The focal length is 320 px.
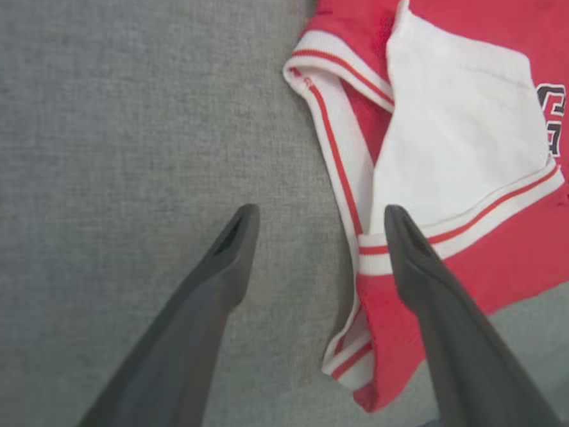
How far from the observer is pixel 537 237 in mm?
184

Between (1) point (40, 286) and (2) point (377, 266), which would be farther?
(2) point (377, 266)

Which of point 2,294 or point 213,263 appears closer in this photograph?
point 213,263

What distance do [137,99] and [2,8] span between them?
0.164 feet

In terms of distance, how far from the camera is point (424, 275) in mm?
76

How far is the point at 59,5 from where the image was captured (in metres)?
0.107

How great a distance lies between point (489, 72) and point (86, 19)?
0.634 feet

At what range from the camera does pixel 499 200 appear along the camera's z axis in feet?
0.550

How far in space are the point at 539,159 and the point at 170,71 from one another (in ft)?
0.681

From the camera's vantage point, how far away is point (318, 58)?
12.6 cm

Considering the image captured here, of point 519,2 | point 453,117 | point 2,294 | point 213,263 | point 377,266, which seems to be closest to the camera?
point 213,263

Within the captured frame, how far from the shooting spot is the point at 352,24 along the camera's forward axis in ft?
0.442

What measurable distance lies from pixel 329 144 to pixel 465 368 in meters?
0.101

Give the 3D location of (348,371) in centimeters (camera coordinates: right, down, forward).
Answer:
(2.9, 7.1, 14.0)

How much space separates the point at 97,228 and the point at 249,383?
0.087 m

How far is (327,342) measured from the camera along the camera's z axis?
0.148 m

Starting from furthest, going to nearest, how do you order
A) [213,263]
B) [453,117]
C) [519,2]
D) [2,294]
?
[519,2] > [453,117] > [2,294] > [213,263]

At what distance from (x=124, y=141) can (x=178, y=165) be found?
0.019 meters

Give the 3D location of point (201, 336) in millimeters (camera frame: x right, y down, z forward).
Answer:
(-17, 26, 68)

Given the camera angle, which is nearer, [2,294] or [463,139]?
[2,294]

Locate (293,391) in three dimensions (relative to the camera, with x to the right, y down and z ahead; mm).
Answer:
(5, 81, 145)

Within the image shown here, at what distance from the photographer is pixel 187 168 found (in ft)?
0.399

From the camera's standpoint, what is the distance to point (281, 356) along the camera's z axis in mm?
140
